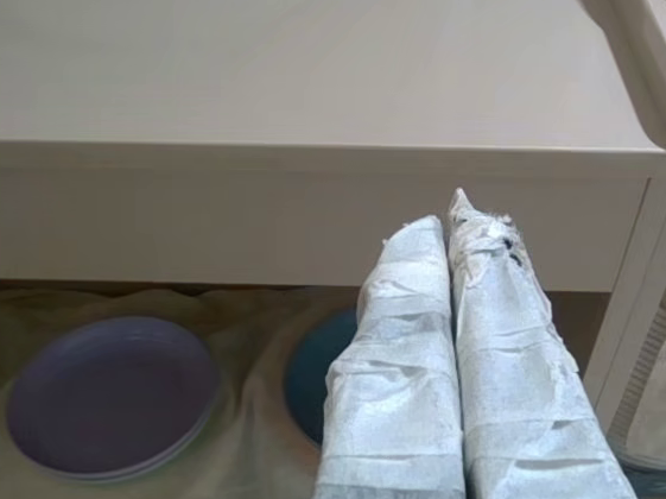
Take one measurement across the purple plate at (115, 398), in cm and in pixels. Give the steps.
Physical size ≈ 18.6 cm
Edge pixels: (18, 447), (208, 352)
Size in the image = √((208 − 18)² + (447 − 352)²) = 212 px
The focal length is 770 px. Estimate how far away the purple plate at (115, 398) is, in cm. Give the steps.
Depth = focal length × physical size ÷ size in the image = 770 × 18.6 ÷ 212 = 67.6 cm
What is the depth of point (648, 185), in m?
0.365
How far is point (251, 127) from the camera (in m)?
0.348
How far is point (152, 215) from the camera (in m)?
0.375
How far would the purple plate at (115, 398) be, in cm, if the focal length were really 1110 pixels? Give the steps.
Depth = focal length × physical size ÷ size in the image = 1110 × 18.6 ÷ 212 = 97.4 cm
